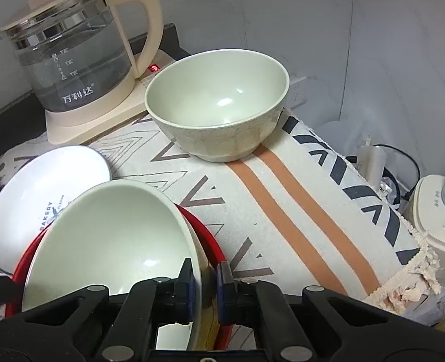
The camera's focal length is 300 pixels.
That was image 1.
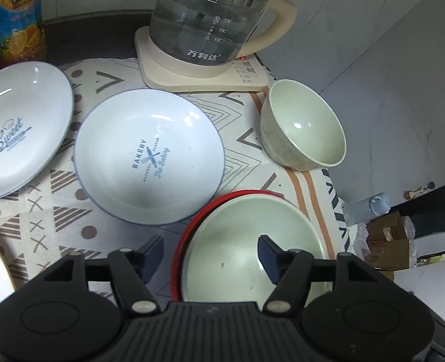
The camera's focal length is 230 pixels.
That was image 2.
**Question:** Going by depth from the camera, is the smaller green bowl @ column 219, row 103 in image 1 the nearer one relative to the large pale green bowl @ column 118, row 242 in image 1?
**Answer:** No

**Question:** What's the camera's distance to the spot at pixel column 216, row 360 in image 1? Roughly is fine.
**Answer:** 55 millimeters or so.

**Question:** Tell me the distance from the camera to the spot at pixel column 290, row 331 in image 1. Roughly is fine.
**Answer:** 65 millimeters.

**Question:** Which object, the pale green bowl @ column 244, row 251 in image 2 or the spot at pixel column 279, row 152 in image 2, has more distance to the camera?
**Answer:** It would be the spot at pixel column 279, row 152 in image 2.

